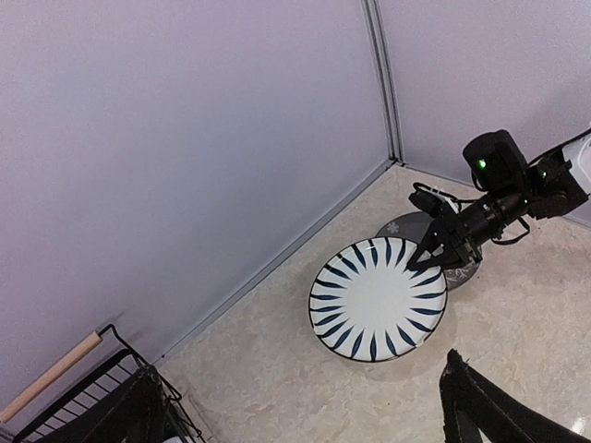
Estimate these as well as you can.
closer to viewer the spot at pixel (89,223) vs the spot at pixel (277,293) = The spot at pixel (89,223)
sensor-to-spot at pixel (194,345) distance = 57.2 centimeters
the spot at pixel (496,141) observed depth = 35.0 centimeters
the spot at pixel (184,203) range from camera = 52.6 centimeters
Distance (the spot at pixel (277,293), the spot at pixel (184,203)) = 24.7 centimeters
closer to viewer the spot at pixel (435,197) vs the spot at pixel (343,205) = The spot at pixel (435,197)
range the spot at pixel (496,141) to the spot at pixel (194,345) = 60.2 centimeters
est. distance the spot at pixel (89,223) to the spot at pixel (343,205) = 56.1 centimeters
